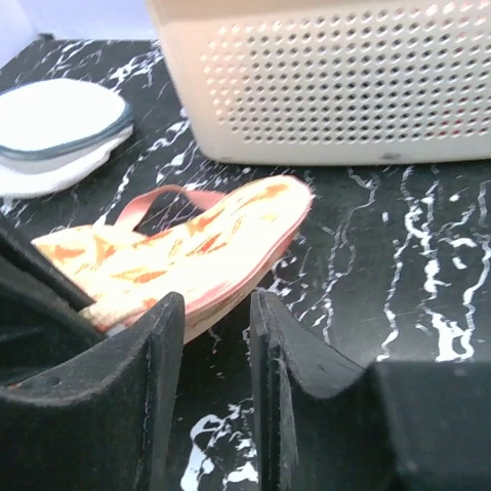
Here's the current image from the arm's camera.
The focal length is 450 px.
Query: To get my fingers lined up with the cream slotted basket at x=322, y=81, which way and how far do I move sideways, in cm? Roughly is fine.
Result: Probably 7 cm to the right.
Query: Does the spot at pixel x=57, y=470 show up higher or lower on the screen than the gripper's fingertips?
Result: The spot at pixel x=57, y=470 is lower in the picture.
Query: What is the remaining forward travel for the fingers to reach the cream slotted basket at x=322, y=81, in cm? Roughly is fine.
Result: 23 cm along the approach axis.
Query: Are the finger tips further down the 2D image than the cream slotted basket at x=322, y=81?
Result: Yes.
